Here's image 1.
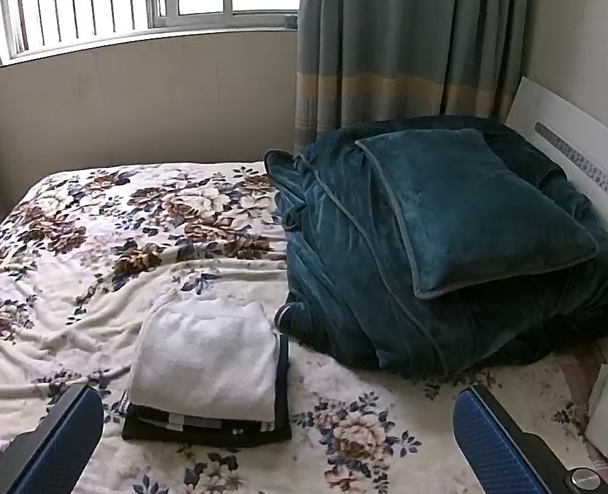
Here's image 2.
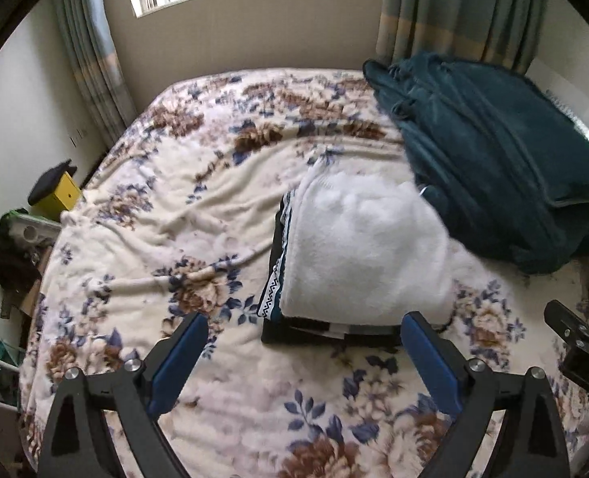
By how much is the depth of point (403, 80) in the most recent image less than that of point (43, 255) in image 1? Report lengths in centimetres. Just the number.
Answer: 31.8
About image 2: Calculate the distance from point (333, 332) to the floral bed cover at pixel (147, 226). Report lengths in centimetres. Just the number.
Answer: 34.4
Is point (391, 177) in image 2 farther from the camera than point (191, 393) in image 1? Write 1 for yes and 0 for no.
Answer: 0
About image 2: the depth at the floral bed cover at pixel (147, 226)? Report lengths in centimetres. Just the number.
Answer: 38.0
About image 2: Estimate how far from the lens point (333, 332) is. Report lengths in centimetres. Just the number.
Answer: 26.6
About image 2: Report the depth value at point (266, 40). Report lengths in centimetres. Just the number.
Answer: 83.1
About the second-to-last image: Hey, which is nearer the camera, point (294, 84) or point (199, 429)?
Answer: point (199, 429)
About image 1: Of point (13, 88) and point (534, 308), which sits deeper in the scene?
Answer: point (13, 88)
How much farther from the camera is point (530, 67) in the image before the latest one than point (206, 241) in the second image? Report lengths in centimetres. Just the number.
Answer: 77.3
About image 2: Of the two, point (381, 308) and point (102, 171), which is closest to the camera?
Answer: point (381, 308)
